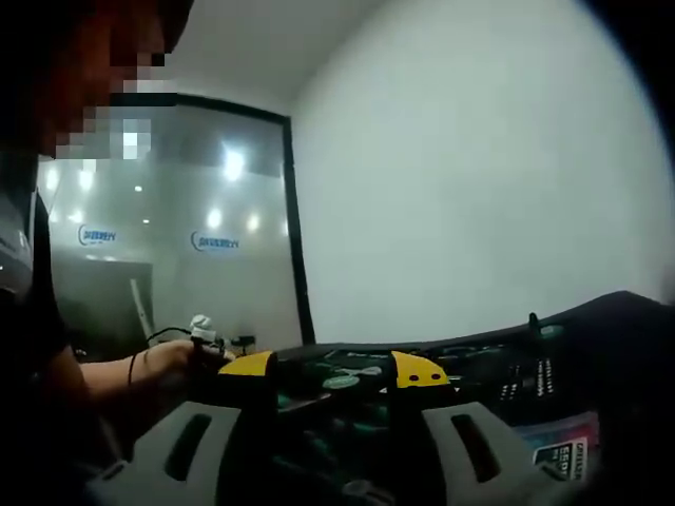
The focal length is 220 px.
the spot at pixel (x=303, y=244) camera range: 120.5 centimeters
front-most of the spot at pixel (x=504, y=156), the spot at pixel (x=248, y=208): the spot at pixel (x=504, y=156)
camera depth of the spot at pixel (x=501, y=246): 44.8 centimeters
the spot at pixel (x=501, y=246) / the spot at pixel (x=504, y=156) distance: 24.1 centimeters
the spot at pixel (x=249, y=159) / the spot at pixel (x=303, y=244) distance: 62.4 centimeters
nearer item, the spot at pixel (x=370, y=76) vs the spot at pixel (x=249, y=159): the spot at pixel (x=370, y=76)
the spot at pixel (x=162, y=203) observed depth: 83.1 centimeters
